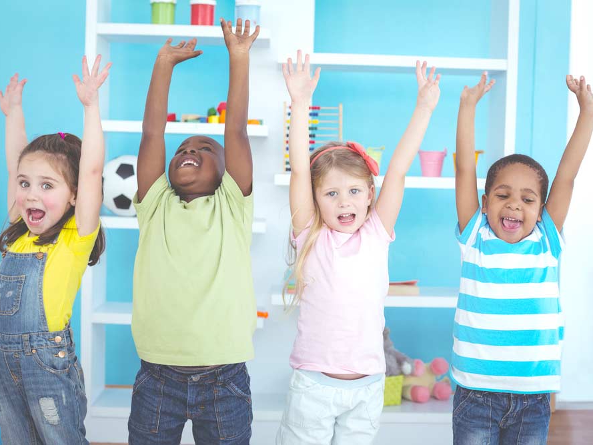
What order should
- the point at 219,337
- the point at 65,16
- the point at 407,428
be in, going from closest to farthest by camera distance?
the point at 219,337
the point at 407,428
the point at 65,16

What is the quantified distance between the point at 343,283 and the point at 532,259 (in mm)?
501

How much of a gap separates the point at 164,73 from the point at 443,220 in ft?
5.75

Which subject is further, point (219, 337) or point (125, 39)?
point (125, 39)

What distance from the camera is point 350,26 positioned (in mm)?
3021

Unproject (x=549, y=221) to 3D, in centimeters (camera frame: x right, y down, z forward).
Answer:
(68, 0, 177)

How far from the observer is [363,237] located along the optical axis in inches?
67.9

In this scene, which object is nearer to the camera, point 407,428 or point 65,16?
point 407,428

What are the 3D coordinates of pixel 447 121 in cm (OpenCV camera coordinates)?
(70, -47, 304)

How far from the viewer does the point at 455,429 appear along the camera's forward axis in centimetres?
172

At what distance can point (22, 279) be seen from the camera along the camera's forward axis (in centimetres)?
169

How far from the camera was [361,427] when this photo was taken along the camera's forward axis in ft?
5.41

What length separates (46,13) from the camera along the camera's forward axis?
119 inches

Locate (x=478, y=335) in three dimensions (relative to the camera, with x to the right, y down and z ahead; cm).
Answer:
(47, 29, 169)

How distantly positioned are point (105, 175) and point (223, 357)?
1.19 meters

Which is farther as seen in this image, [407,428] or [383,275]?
[407,428]

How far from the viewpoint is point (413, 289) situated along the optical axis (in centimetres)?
259

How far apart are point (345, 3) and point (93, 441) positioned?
2163 millimetres

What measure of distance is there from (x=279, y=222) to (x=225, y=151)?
40.8 inches

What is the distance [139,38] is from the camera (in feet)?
8.54

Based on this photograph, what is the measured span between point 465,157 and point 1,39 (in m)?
2.28

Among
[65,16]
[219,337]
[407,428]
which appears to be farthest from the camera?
[65,16]

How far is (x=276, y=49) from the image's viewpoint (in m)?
2.66
